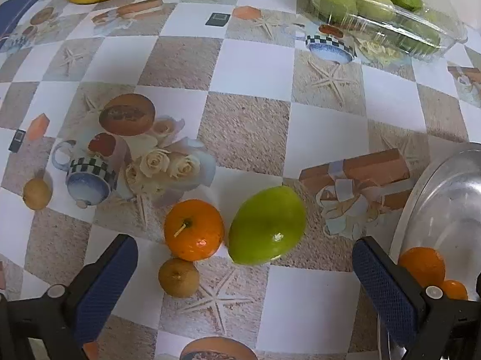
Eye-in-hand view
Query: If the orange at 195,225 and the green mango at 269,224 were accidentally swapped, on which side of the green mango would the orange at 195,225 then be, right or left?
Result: Right.
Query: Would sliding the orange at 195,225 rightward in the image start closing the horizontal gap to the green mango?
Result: Yes.
